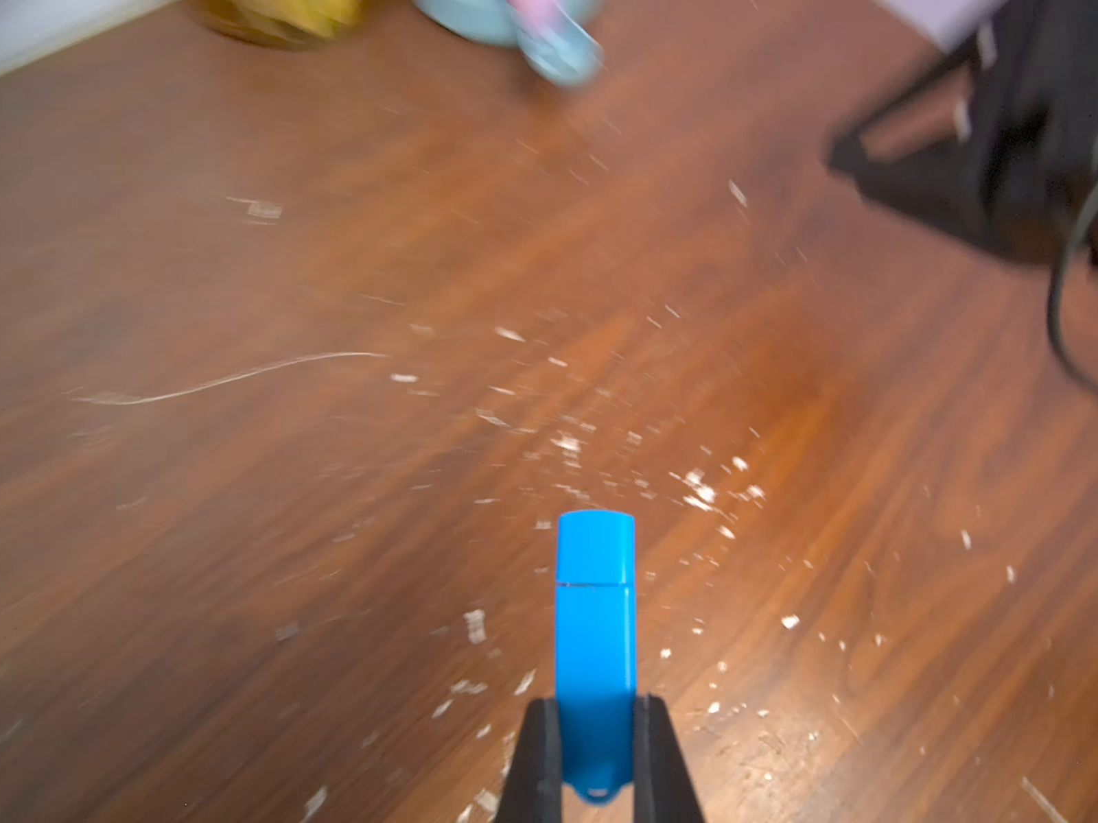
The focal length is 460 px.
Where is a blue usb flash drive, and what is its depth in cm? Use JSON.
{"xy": [598, 535], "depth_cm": 9.6}
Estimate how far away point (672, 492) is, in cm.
22.6
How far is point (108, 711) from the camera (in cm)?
18.2
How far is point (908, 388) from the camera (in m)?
0.255
